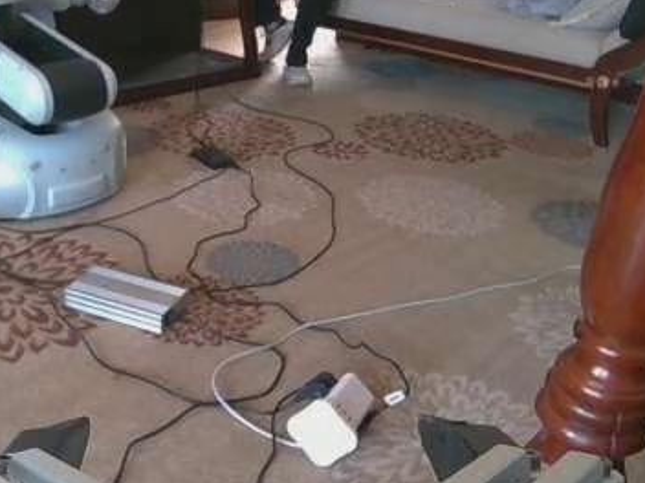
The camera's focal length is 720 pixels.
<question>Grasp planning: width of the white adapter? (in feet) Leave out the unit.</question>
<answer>0.3</answer>
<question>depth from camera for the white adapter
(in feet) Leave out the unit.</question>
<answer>4.0</answer>
